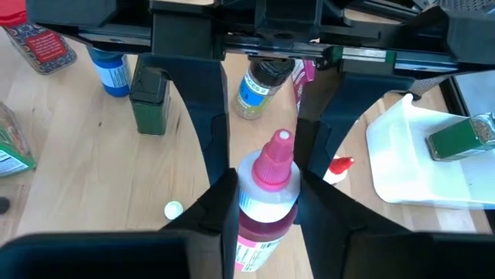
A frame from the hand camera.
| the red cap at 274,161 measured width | 0.012 m |
